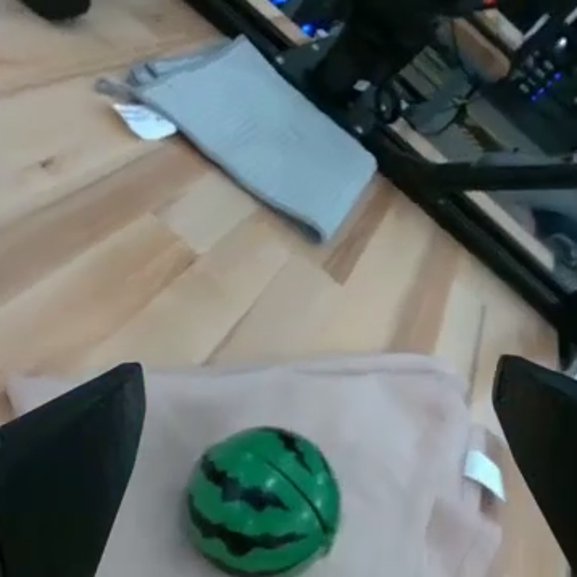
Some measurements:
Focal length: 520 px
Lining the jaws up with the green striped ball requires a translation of 1.3 cm left and 7.7 cm down.
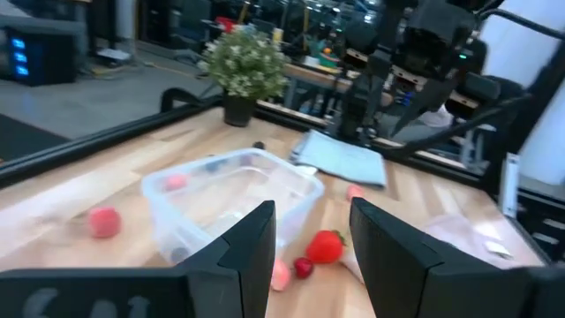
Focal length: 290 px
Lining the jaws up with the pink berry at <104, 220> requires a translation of 19.6 cm left and 10.0 cm down.
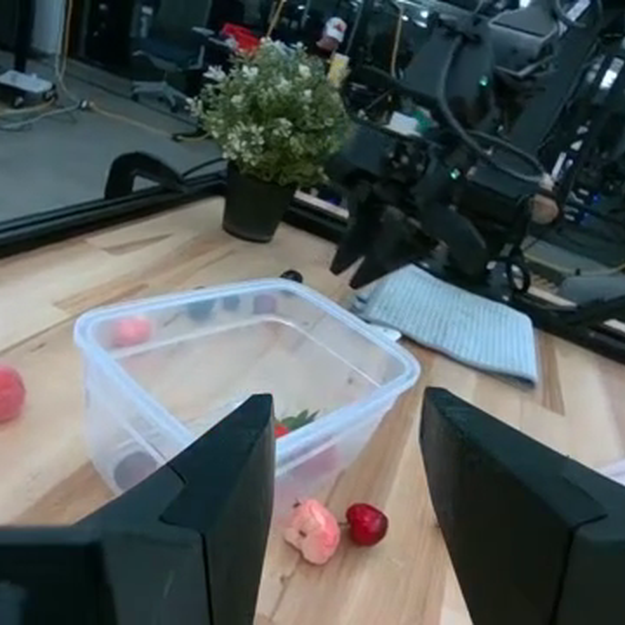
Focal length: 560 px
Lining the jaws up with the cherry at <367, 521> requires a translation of 2.9 cm right and 15.1 cm down.
